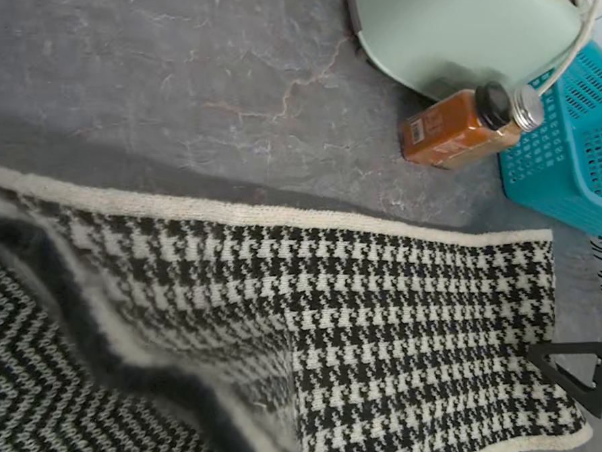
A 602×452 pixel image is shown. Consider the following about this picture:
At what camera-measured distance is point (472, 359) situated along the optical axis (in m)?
0.470

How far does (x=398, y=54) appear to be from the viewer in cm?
45.8

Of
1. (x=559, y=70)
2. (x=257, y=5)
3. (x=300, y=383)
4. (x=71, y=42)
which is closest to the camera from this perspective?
(x=71, y=42)

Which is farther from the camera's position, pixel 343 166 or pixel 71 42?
pixel 343 166

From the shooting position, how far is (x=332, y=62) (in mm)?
452

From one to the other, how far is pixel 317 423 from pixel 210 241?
0.148m

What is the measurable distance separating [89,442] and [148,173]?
0.515 feet

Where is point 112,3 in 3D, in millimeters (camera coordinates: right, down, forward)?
(-135, -149, 319)

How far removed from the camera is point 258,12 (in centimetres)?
40.5

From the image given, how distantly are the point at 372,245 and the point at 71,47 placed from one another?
0.279m

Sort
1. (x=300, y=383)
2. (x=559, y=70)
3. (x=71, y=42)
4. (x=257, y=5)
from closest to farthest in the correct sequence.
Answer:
(x=71, y=42)
(x=300, y=383)
(x=257, y=5)
(x=559, y=70)

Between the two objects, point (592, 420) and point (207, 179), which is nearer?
point (207, 179)

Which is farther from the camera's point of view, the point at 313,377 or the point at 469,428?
the point at 469,428

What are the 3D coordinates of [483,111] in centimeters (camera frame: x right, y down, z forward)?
(16.9, -9.9, 42.4)

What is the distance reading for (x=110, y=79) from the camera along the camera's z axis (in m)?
0.305

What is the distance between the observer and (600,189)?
0.775 m

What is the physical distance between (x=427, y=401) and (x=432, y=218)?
7.06 inches

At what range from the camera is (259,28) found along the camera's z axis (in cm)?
40.0

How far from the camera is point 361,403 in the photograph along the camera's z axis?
1.200 feet

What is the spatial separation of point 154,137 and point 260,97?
10.6cm

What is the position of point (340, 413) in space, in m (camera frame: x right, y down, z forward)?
(0.030, 0.135, 0.349)

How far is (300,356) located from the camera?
340 mm

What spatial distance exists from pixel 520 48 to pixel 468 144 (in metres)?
0.102
